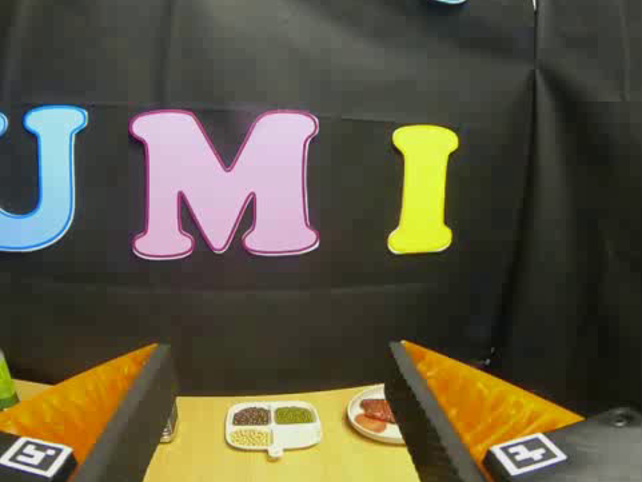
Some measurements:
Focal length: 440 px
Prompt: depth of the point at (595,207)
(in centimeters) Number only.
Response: 83.6

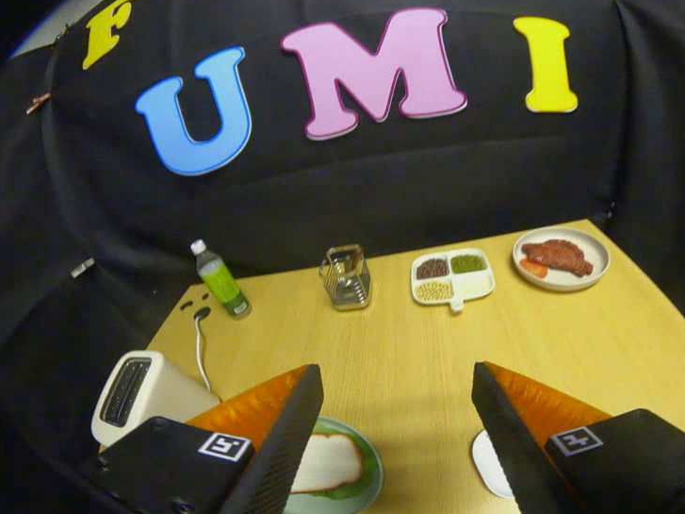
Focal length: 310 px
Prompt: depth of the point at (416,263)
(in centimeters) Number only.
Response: 65.7

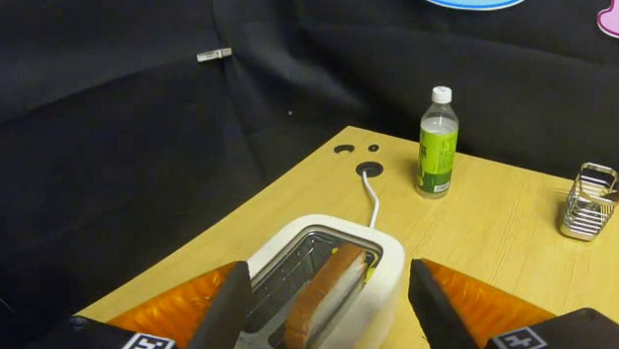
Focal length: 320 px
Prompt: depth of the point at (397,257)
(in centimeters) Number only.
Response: 25.0

